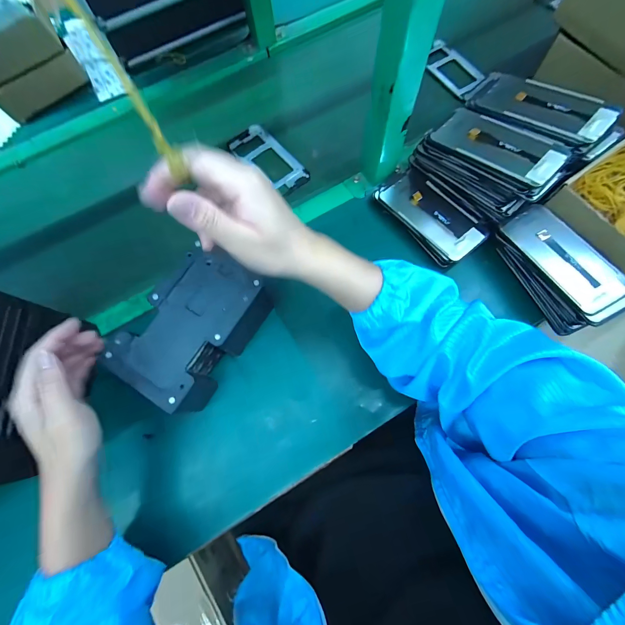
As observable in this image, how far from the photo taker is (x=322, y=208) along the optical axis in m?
0.492

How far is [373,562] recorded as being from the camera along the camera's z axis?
11.96 inches

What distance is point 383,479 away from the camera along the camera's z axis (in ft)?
1.479

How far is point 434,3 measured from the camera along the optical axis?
27.3cm

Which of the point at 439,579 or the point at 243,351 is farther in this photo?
the point at 243,351

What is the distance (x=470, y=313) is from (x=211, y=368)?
324 millimetres

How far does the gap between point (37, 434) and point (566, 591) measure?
0.394 metres

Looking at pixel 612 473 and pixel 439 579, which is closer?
pixel 612 473

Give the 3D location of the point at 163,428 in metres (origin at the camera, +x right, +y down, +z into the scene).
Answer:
(-0.198, 0.154, 0.397)

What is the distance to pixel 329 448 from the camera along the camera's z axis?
14.89 inches

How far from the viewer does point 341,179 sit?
1.660ft

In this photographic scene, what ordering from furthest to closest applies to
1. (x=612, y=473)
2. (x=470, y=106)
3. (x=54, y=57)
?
1. (x=54, y=57)
2. (x=470, y=106)
3. (x=612, y=473)

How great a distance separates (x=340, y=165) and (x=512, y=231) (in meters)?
0.289

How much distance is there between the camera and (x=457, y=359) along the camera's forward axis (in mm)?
296

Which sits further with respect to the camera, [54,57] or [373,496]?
[54,57]

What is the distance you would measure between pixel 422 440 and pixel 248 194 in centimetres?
33.8

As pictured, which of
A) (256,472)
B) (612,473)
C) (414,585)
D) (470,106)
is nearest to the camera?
(612,473)

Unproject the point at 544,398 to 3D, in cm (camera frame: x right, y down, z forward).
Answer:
(18.9, 7.0, 24.4)

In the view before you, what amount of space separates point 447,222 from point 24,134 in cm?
78.4

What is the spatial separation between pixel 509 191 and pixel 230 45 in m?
0.622

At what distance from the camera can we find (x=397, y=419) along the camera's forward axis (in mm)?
503

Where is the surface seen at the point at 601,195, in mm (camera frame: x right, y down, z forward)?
(366, -148, 378)

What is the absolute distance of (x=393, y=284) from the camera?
11.32 inches
